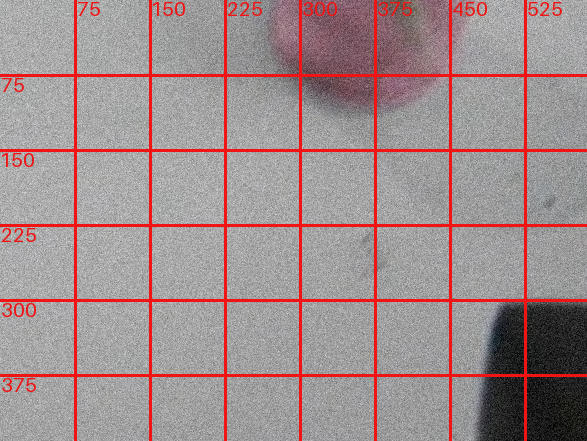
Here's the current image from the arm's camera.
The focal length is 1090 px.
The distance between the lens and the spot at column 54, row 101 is 437 mm.
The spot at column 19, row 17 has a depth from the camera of 458 mm.
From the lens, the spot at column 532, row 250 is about 430 mm away.
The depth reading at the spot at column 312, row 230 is 422 mm.
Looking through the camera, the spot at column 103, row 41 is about 456 mm away.
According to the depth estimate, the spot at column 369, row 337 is 402 mm from the camera.
